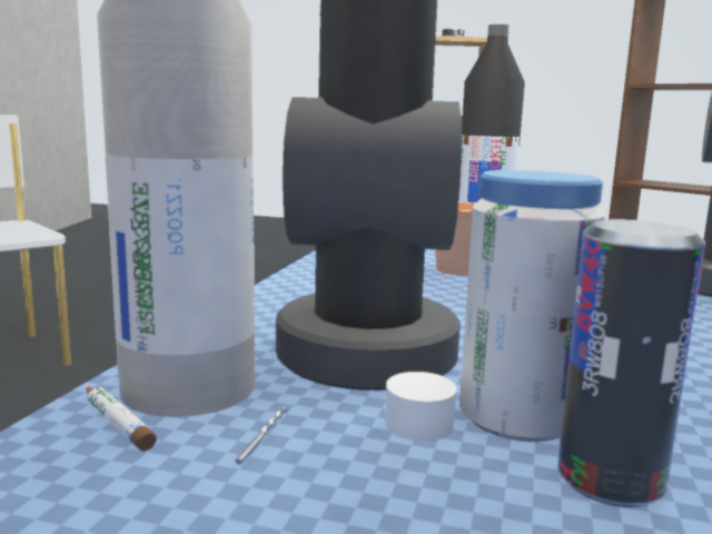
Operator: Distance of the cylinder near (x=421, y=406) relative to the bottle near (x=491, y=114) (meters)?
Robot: 0.646
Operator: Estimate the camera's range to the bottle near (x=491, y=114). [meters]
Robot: 0.922
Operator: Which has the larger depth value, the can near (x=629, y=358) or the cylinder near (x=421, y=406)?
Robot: cylinder
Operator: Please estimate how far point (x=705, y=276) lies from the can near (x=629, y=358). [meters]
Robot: 0.476
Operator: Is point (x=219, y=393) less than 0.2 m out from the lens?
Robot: nope
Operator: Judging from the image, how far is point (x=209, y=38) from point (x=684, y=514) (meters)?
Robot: 0.342
